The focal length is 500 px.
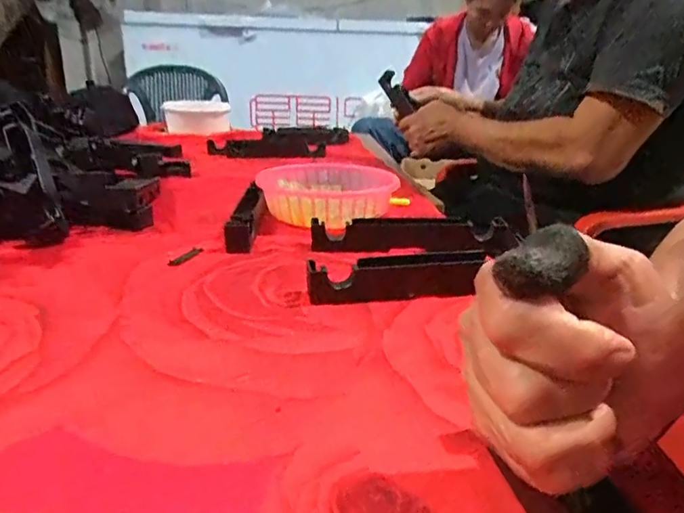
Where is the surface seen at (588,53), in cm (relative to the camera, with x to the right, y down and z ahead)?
(34.2, -28.2, 69.1)

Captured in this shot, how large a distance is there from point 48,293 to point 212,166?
51.8cm

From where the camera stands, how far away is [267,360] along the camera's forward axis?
31.2 cm

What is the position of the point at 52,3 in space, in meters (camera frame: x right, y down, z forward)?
(-1.055, -0.924, 1.811)

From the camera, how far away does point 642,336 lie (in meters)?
0.172

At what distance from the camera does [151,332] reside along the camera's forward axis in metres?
0.335

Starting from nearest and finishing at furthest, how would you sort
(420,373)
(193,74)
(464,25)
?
1. (420,373)
2. (464,25)
3. (193,74)

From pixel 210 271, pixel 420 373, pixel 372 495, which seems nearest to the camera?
pixel 372 495

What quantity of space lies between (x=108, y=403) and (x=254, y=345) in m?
0.092

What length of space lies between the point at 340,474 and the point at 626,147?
0.614 metres

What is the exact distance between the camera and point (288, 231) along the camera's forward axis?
22.08 inches

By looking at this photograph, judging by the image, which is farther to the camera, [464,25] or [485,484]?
[464,25]

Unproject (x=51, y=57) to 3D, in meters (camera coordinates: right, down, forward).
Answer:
(-1.407, -0.965, 2.405)

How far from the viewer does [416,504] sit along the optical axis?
214 mm

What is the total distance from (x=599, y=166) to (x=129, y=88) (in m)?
1.836

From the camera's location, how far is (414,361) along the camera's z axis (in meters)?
0.306

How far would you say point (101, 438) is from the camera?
24.5cm

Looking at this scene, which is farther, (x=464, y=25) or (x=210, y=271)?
(x=464, y=25)

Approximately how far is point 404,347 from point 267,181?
0.362 meters

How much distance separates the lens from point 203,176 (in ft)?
2.723

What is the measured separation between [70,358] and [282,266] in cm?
20.4

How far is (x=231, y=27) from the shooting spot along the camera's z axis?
2234 millimetres

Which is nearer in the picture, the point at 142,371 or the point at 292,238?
the point at 142,371
